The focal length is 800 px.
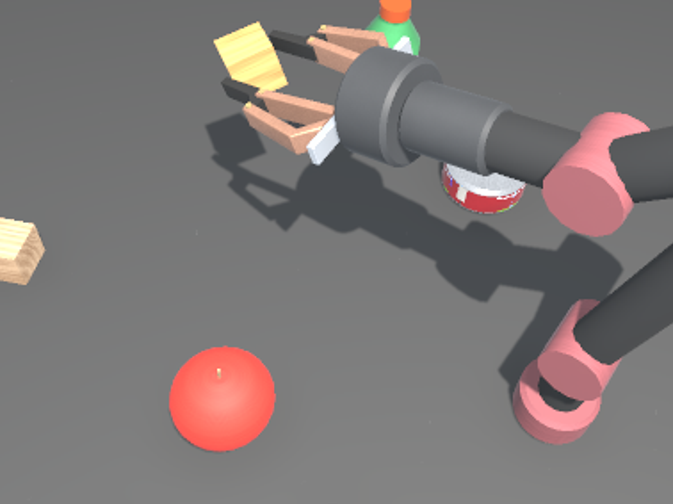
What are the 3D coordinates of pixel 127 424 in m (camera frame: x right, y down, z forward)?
(-0.163, 0.135, 0.655)

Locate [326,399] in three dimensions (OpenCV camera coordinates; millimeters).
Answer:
(-7, 122, 672)

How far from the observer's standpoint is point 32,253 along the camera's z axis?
0.72 metres

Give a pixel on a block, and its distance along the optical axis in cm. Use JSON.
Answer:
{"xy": [251, 57], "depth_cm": 59.3}

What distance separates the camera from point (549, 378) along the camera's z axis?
0.59 meters

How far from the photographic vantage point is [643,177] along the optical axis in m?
0.42

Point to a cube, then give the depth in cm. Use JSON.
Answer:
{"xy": [8, 250], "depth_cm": 70.0}

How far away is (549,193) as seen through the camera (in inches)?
18.34

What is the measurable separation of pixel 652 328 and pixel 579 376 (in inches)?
3.26

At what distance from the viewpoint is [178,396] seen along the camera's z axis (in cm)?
60.5

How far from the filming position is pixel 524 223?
2.587ft

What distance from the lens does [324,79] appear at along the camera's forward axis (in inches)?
35.23

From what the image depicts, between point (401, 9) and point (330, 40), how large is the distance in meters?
0.17

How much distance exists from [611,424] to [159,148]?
50.5 centimetres

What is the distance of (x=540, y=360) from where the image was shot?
23.08 inches
